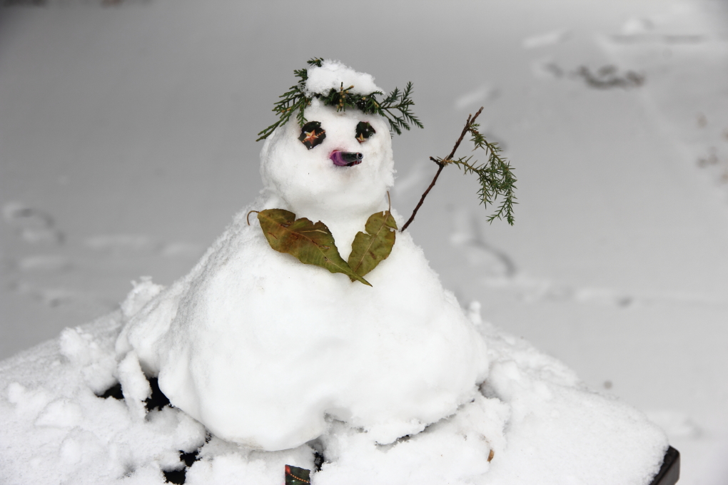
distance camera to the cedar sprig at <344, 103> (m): 0.92
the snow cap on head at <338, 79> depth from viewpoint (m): 0.92
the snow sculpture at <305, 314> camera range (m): 0.93
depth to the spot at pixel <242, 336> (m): 0.93
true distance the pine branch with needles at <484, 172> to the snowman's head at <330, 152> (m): 0.13
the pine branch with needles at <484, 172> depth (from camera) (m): 0.94
